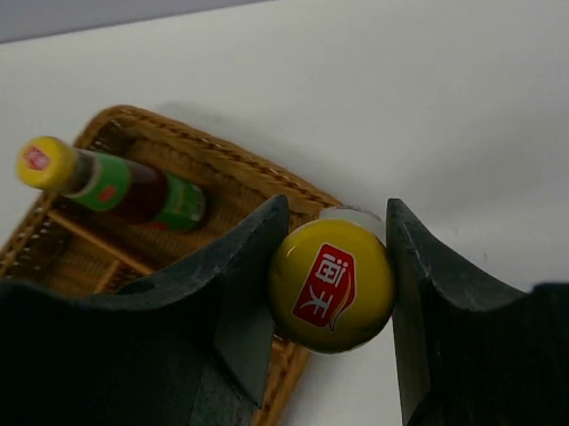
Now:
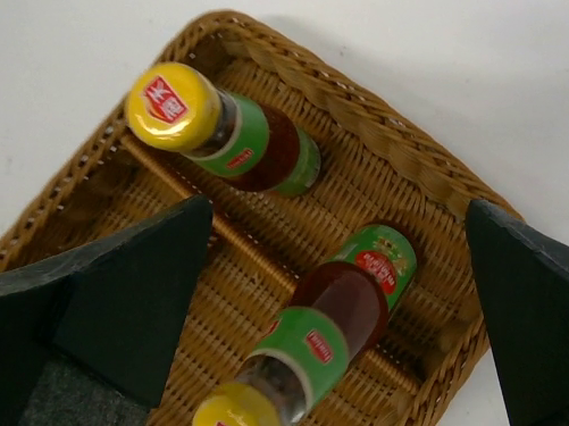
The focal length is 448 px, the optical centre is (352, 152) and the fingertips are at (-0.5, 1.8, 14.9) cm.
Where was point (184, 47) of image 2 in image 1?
[89, 137]
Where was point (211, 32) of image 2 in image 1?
[108, 123]
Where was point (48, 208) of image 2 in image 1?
out of view
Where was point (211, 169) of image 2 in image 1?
[90, 205]
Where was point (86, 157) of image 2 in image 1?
[23, 233]
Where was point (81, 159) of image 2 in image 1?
[18, 236]
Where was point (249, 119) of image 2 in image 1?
[108, 165]
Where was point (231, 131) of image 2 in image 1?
[90, 172]
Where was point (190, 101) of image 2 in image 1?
[54, 156]
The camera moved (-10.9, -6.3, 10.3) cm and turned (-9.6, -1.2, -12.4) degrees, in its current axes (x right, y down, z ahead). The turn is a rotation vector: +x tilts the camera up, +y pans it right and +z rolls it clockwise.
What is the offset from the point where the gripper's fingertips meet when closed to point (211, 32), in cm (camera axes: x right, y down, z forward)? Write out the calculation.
Same point in image 1: (108, 123)
Lens distortion: small
Without the rotation = (108, 123) rotated by (9.6, 1.2, 12.4) degrees = (132, -5)
Disparity in x = 132 - 211 = -79 px
Pixels from centre = 132 - 352 = -220 px
Depth = (focal length · move right - pixels from centre · move ahead) / disparity = (448 · (-10.9) - (-220) · 10.3) / (-79) = (-4883.2 - (-2266)) / (-79) = -2617.2 / (-79) = 33.1 cm
Right of the camera = (x - centre x) · depth / focal length = (211 - 352) · 33.1 / 448 = -10.4 cm
Down from the camera = (y - centre y) · depth / focal length = (32 - 152) · 33.1 / 448 = -8.9 cm
From the fingertips = (right, down, depth) - fingertips = (-10.4, -8.9, 33.1) - (-0.5, 1.8, 14.9) = (-9.9, -10.7, 18.2) cm
Between the fingers? no
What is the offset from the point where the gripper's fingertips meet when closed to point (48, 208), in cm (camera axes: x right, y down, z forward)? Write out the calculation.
Same point in image 1: out of view, so can't triangulate
Depth ≈ 30.3 cm
Right of the camera ≈ -20.9 cm
Down from the camera ≈ 3.8 cm
From the fingertips = (right, down, depth) - fingertips = (-20.9, 3.8, 30.3) - (-0.5, 1.8, 14.9) = (-20.4, 2.0, 15.4) cm
Between the fingers? no
